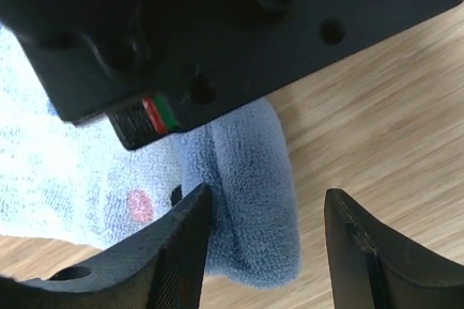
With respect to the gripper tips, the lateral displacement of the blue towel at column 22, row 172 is 12 cm left.
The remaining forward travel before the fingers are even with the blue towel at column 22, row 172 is 3 cm.
